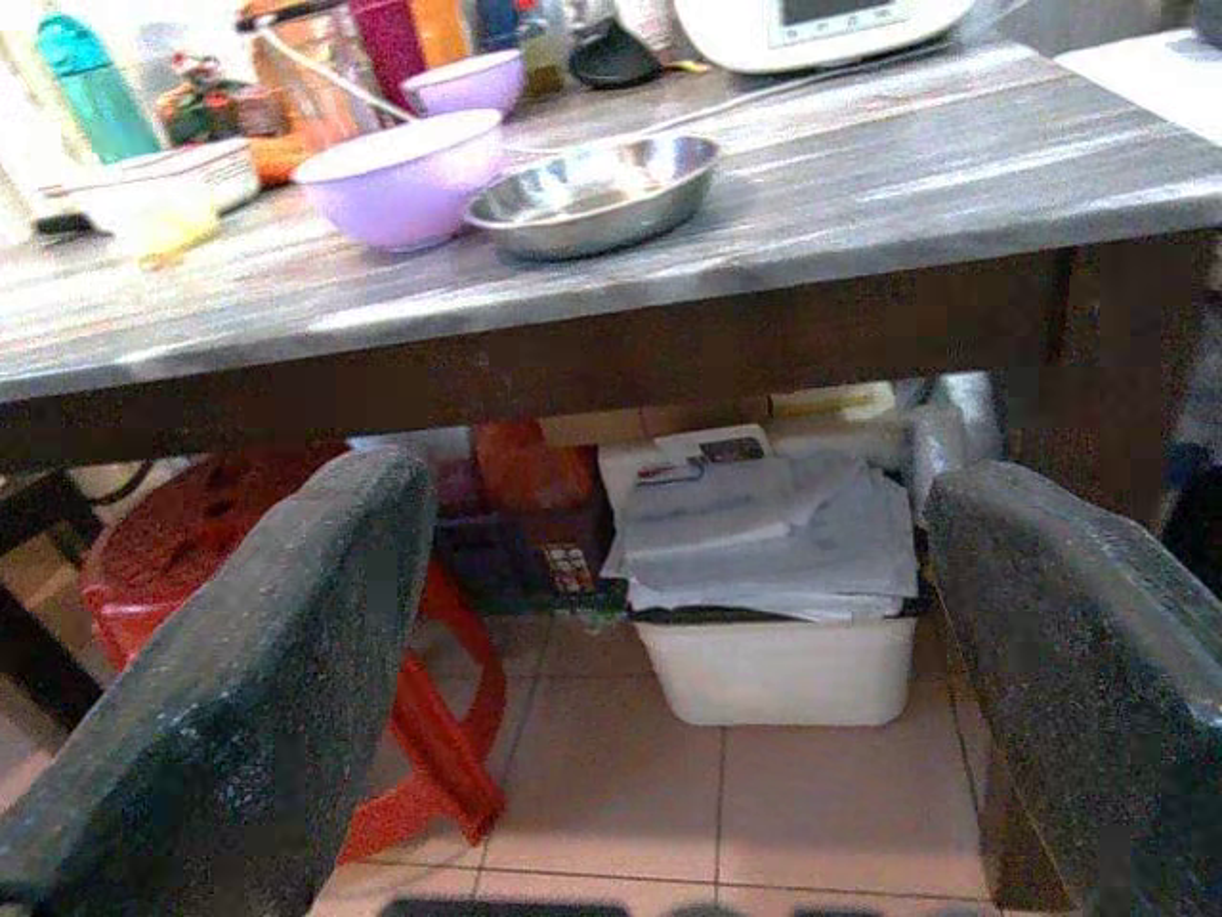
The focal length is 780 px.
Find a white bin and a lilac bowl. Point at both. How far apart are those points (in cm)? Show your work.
White bin: pixel (783, 673), depth ~ 89.6 cm
Lilac bowl: pixel (396, 190), depth ~ 47.0 cm
Difference in the image plane ~ 53.4 cm
Depth difference = 89.6 - 47.0 = 42.6 cm
Total distance = sqrt(difference in the image plane**2 + depth difference**2) = sqrt(53.4**2 + 42.6**2) = 68.3 cm
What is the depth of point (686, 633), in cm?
87.4
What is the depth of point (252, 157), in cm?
84.4
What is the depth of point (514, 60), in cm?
84.0
